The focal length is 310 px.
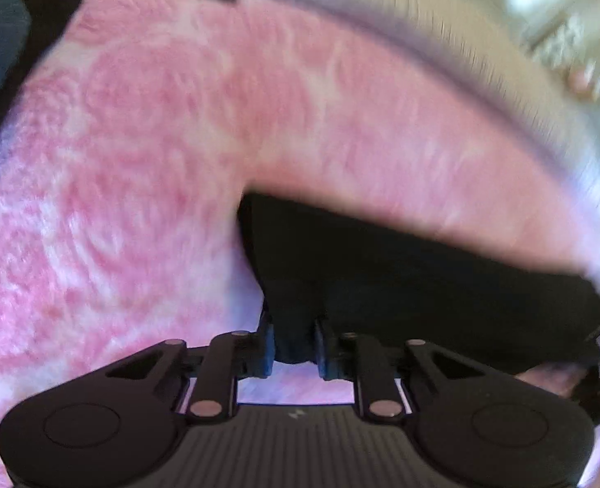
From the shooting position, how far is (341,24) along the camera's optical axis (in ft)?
1.256

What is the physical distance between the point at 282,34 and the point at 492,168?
368 mm

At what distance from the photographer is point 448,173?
345 mm

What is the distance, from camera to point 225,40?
0.276m

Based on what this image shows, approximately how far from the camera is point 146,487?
0.115 ft

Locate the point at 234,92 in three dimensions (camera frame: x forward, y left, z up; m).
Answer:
(0.254, 0.060, 0.138)

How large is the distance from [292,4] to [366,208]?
343mm

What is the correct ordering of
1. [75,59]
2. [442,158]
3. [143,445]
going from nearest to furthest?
1. [143,445]
2. [75,59]
3. [442,158]

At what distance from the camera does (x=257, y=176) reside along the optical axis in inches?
9.13

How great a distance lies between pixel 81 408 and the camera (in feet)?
0.165

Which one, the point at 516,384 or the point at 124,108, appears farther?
the point at 124,108

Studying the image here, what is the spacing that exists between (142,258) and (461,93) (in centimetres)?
57.8

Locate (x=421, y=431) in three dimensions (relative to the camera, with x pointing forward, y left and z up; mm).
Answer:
(51, -25, -38)

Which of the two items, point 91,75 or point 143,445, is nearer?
point 143,445

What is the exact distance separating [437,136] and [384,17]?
0.763 ft

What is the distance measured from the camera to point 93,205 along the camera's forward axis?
0.173m

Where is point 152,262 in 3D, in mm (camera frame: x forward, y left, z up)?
(179, 93, -11)

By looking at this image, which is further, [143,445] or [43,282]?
[43,282]

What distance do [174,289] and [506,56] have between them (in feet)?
2.336

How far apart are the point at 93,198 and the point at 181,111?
103mm

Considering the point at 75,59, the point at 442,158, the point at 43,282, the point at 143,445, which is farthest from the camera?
the point at 442,158

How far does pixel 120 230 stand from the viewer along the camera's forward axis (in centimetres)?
17.6

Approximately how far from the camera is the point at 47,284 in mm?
143
